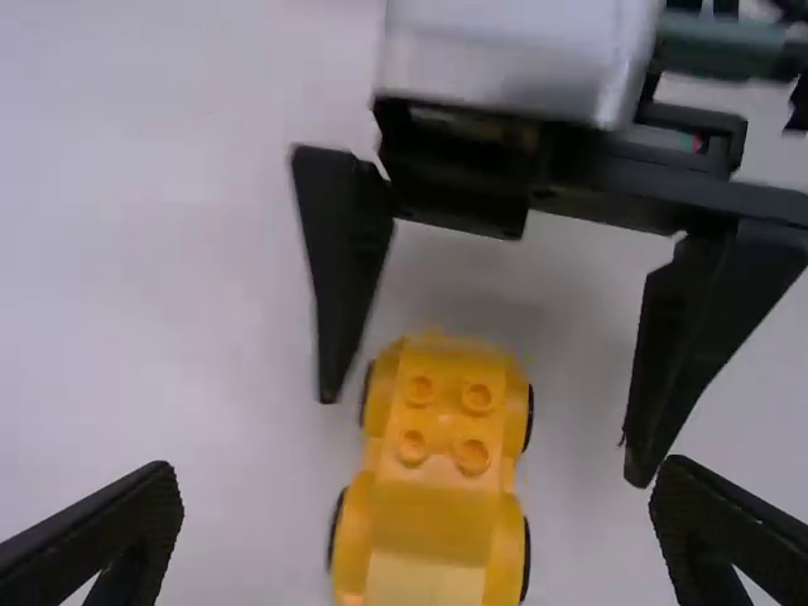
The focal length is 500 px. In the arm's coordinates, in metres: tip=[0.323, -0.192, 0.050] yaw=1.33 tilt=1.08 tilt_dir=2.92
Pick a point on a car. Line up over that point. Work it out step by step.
Car: pixel (432, 506)
Spot straight below the gripper: (424, 536)
Gap right in the image: about 0.002 m
Gap up in the image: about 0.007 m
Image right, in the arm's axes = (cos(yaw), sin(yaw)) = (cos(1.33), sin(1.33)) = (0.238, 0.971)
Image up, in the arm's axes = (-sin(yaw), cos(yaw)) = (-0.971, 0.238)
Move = gap right * image right + gap up * image up = 0.002 * (0.238, 0.971) + 0.007 * (-0.971, 0.238) = (-0.006, 0.004) m
Goal = tip + move = (0.323, -0.192) + (-0.006, 0.004) = (0.317, -0.188) m
Length of the move = sqrt((-0.006)^2 + 0.004^2) = 0.007 m
Already lined up (within 0.02 m)? 0.007 < 0.02, so yes
